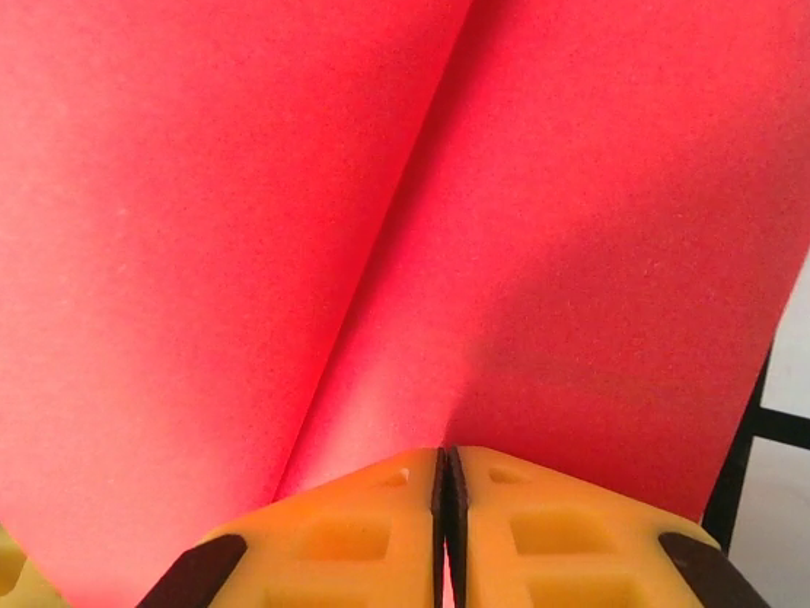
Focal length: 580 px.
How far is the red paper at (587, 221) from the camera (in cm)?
7.6
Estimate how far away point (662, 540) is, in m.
0.061
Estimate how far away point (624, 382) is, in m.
0.078
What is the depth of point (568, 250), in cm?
7.8
